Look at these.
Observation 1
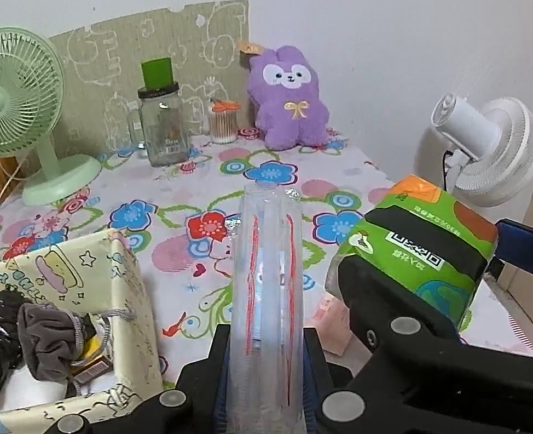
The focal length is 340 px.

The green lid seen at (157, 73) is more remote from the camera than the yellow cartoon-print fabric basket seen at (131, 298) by 29.5cm.
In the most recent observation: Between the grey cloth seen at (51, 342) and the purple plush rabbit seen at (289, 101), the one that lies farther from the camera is the purple plush rabbit.
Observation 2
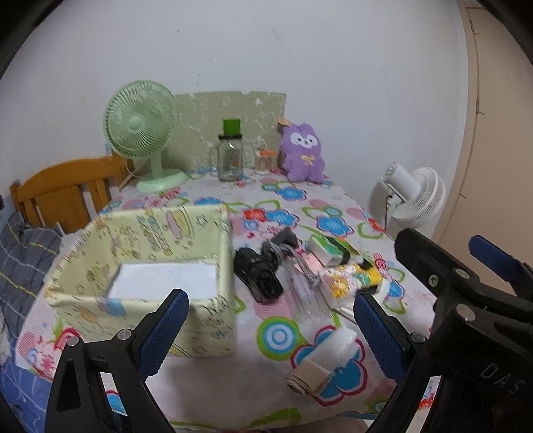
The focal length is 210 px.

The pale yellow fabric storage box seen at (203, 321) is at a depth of 13.6cm.
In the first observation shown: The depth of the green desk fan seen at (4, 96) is 35.8cm.
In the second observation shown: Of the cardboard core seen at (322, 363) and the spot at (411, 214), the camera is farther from the spot at (411, 214).
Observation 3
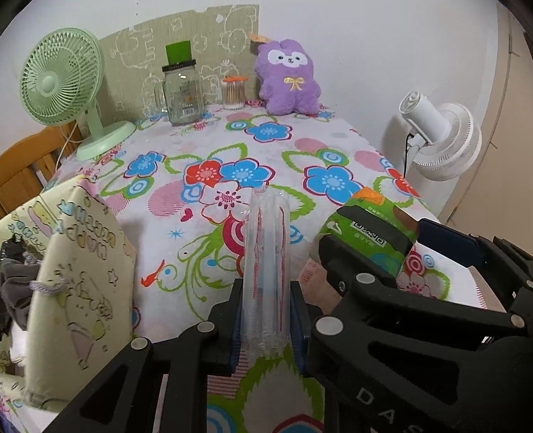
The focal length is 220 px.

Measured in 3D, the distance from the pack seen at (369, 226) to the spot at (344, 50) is 60.2cm.
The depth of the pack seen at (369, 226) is 12.0cm.
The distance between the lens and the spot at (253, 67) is 47.5cm.
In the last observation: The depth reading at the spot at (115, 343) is 9.5cm.
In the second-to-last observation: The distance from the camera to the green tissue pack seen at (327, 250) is 28.4cm.
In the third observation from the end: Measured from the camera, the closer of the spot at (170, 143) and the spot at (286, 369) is the spot at (286, 369).
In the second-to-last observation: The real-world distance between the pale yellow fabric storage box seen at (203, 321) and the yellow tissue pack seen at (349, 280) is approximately 16.9cm.
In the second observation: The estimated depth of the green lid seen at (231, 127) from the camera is 55.2cm.
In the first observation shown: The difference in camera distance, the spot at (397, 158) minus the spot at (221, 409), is 76.9cm.
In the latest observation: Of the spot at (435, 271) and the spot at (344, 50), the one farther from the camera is the spot at (344, 50).
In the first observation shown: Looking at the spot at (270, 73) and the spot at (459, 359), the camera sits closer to the spot at (459, 359).
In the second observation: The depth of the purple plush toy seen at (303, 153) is 62.3cm.
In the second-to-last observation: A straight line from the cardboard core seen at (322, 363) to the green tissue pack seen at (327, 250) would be 15.8cm long.
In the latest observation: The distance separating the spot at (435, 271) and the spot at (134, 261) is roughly 29.3cm.
